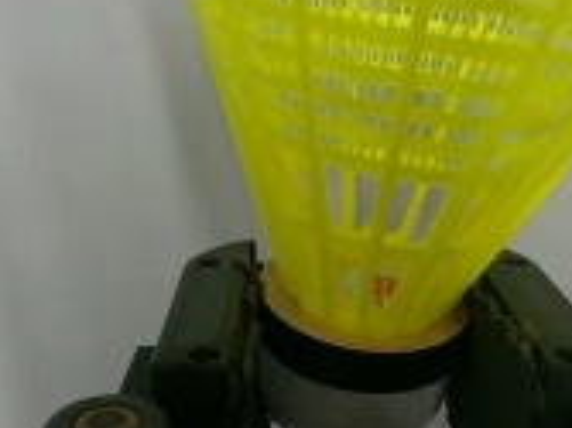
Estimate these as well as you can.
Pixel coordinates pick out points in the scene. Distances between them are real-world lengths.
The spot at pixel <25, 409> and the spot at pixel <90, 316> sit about 1.0 inches from each other.
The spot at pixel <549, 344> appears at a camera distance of 2.9 inches.
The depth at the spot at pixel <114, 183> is 5.5 inches.
